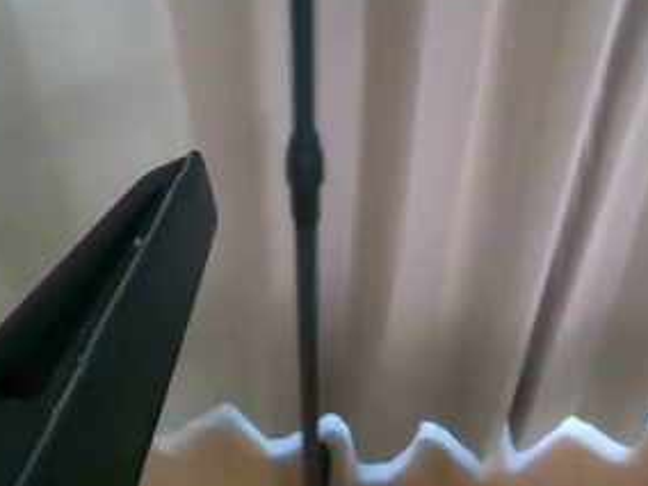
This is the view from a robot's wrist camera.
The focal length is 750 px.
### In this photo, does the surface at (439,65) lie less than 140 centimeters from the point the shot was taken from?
Yes

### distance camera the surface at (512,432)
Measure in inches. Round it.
Close to 50 inches.

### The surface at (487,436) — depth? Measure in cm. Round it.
It's roughly 123 centimeters from the lens.

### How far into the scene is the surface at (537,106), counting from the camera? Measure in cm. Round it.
81 centimeters from the camera.

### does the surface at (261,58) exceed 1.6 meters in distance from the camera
No

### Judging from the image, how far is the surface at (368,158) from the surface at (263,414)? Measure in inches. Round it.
That's roughly 23 inches.

